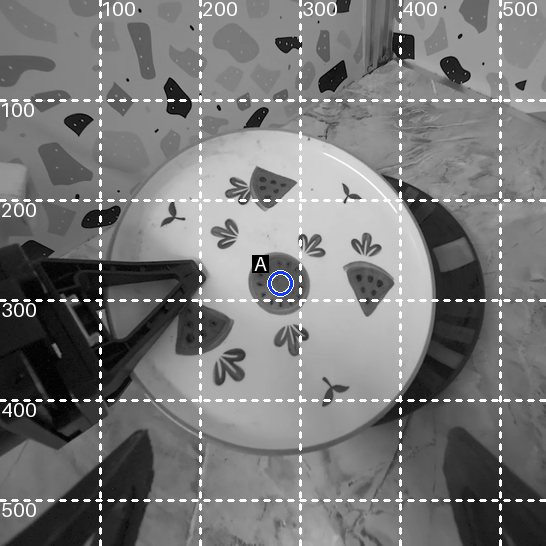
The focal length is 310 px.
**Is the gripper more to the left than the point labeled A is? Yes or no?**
No.

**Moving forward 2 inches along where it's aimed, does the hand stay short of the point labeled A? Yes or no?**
Yes.

